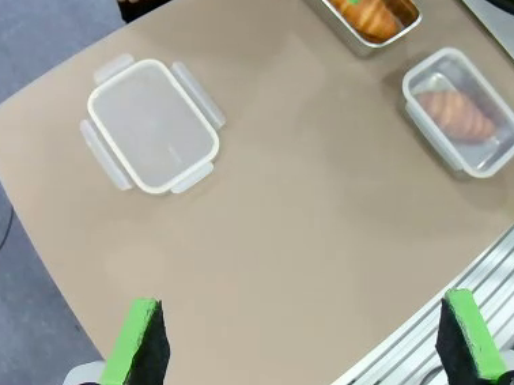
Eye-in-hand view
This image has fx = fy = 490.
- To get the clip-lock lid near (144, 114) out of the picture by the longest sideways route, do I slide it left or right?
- right
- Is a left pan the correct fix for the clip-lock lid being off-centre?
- yes
